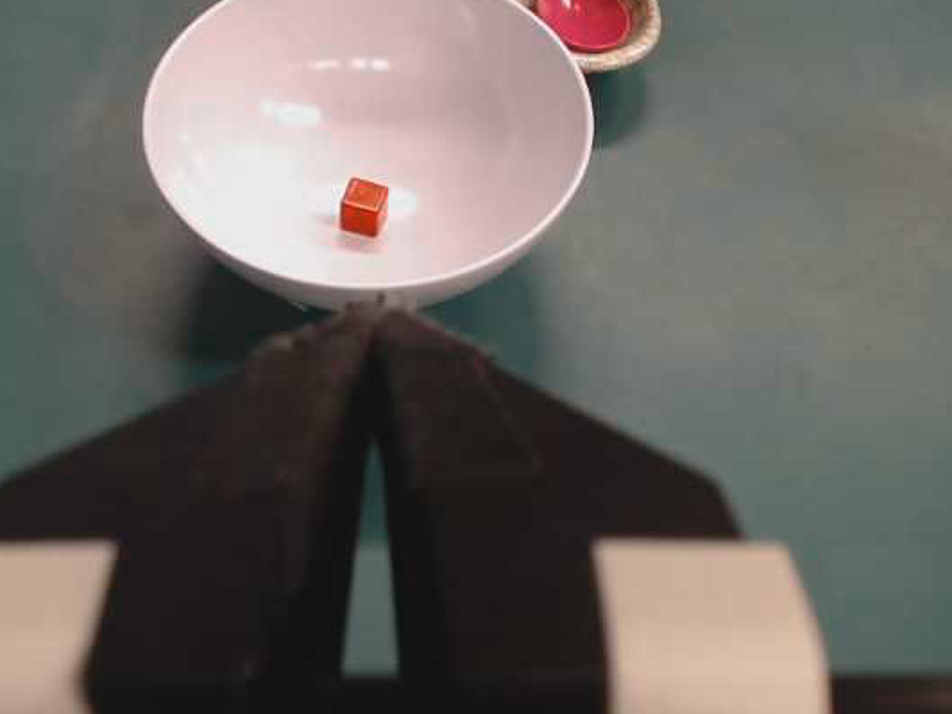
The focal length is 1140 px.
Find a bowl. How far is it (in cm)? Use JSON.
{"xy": [229, 70], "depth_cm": 41.9}
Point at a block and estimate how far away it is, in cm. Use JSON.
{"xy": [362, 206], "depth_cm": 40.9}
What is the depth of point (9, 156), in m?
0.455
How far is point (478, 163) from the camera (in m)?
0.429
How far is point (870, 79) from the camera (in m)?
0.483
